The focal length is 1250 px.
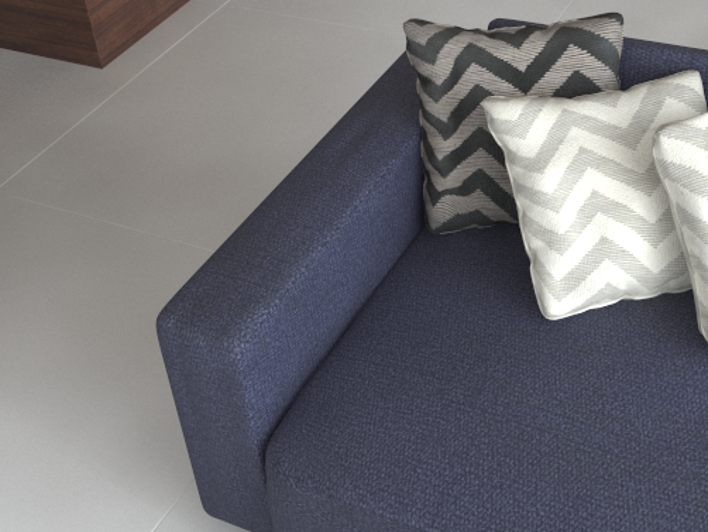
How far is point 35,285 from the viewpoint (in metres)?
2.94

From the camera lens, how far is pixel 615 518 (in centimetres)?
186

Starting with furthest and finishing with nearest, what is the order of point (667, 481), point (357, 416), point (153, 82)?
point (153, 82), point (357, 416), point (667, 481)

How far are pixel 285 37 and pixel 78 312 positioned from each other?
4.16 feet

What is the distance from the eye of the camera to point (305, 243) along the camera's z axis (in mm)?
2125

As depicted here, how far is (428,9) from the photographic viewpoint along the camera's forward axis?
3788 millimetres

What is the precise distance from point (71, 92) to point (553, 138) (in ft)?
6.21

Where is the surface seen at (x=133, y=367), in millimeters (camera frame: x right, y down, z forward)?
(-467, 212, 2688)

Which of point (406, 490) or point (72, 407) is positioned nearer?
point (406, 490)

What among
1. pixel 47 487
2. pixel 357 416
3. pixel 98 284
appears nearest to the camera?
pixel 357 416

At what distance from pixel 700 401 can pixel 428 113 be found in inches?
28.4

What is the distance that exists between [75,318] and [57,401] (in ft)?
0.84

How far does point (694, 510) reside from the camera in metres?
1.86

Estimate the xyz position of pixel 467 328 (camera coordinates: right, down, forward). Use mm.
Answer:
(198, 106, 2183)

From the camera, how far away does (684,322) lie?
214 cm

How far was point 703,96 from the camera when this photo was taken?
87.5 inches

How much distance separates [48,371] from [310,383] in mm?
796

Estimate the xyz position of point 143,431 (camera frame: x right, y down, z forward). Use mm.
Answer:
(-419, 325, 2541)

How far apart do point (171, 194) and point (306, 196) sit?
1.02m

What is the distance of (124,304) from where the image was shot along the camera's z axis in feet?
9.36

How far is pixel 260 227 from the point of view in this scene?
2.17 m

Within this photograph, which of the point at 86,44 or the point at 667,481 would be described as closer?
the point at 667,481
